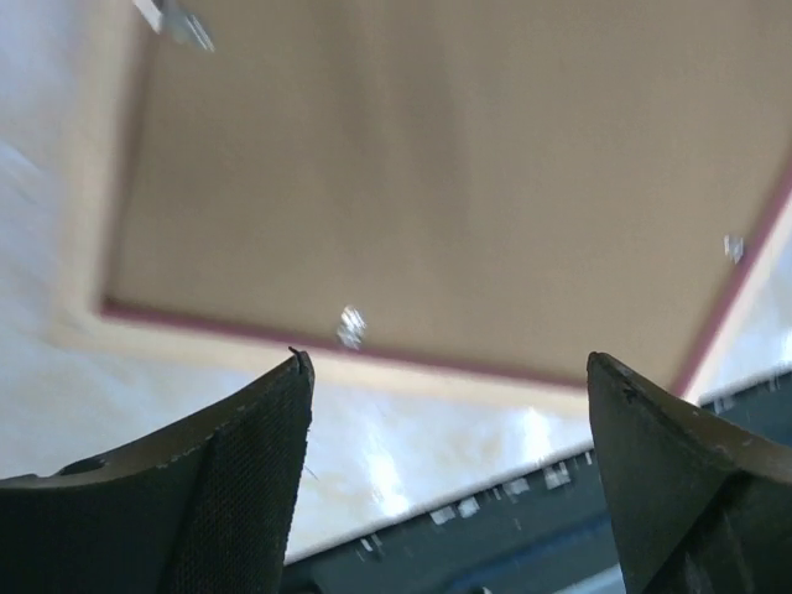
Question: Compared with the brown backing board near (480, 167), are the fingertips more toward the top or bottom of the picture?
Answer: Bottom

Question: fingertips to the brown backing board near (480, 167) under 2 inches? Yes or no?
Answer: No

